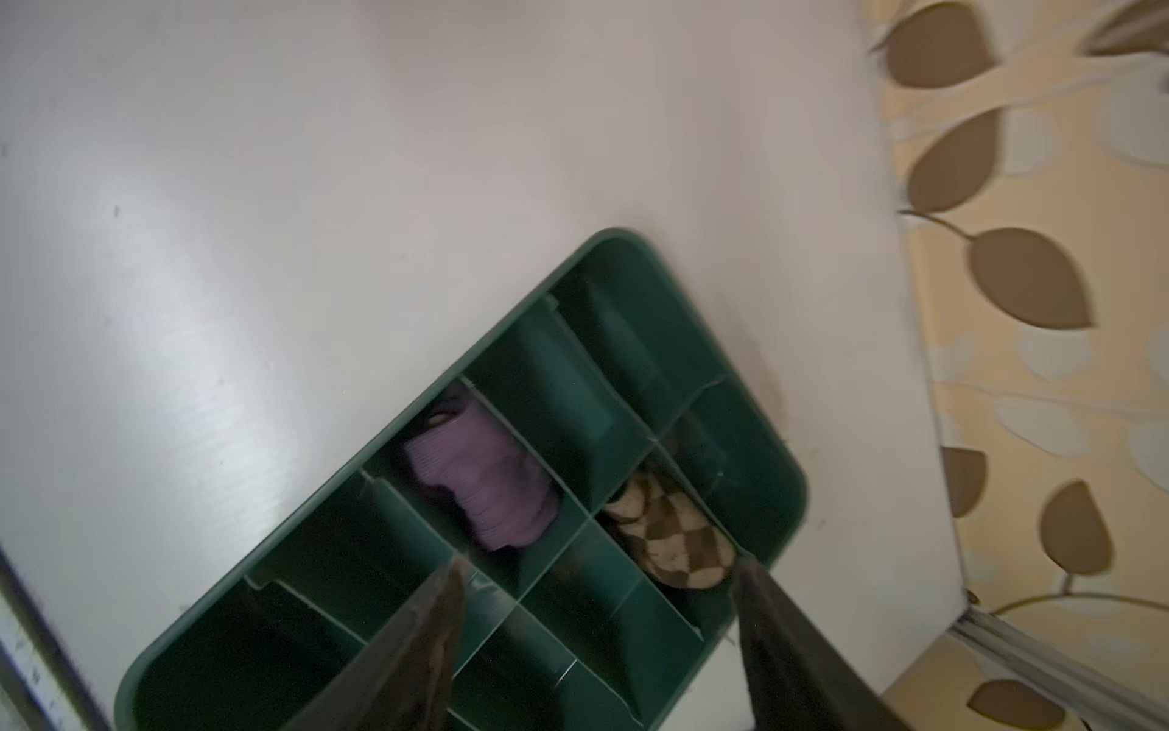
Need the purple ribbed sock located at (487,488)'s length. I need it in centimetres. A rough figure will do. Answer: 10 centimetres
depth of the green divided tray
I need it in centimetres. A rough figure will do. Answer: 31 centimetres
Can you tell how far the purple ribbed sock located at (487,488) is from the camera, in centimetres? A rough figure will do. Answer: 23 centimetres
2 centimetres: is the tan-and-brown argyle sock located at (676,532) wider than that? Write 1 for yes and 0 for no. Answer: 1
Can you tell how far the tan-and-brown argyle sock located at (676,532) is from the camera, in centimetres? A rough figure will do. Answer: 27 centimetres
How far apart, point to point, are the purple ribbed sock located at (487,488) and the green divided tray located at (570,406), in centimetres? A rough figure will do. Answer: 9 centimetres
